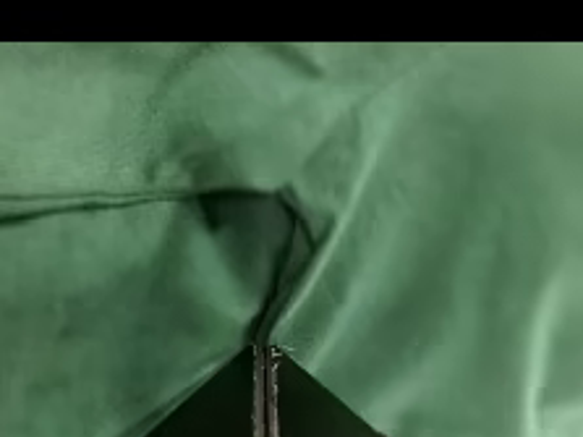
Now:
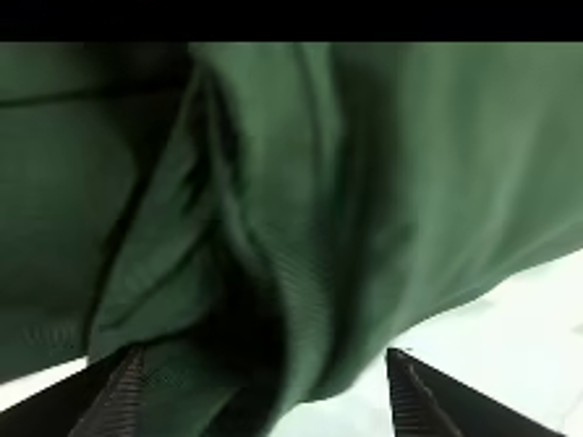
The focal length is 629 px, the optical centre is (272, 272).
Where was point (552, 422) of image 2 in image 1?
out of view
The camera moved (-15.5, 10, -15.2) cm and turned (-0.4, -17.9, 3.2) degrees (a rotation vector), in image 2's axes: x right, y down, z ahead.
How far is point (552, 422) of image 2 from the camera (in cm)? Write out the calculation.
Same point in image 1: out of view, so can't triangulate
Estimated depth ≈ 41.0 cm
